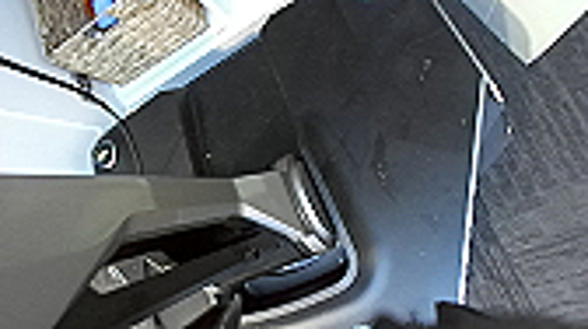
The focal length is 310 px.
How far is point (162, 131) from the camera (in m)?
0.548
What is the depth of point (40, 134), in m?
0.611
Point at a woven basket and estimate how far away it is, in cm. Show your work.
Pixel: (110, 54)
Endpoints: (47, 42), (183, 42)
Apparent span = 183 - 47 = 136 px
Physical span: about 31.1 cm
Distance = focal length * physical span / apparent span = 310 * 31.1 / 136 = 70.9 cm
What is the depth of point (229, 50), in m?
0.789
